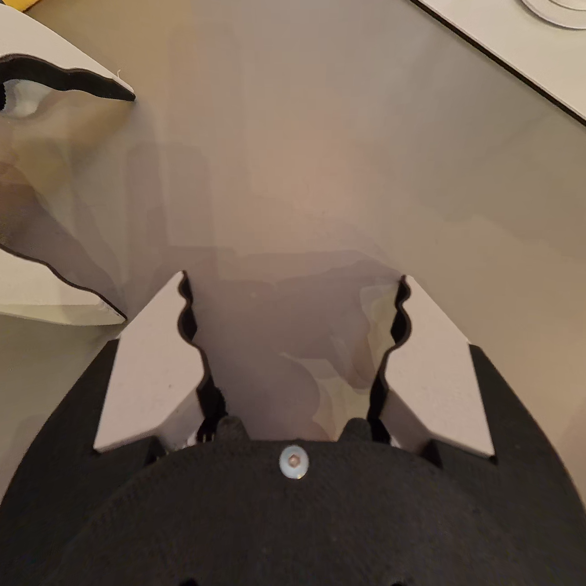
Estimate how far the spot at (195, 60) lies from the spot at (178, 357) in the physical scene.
20.9 cm.
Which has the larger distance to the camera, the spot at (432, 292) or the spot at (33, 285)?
The spot at (432, 292).
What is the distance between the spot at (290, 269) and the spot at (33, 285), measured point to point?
11.8 cm.
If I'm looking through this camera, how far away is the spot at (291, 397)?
13.6 cm.
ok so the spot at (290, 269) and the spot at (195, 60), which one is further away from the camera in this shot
The spot at (195, 60).
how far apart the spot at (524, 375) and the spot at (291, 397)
13.1 cm.
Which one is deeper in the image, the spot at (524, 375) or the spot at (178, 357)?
The spot at (524, 375).
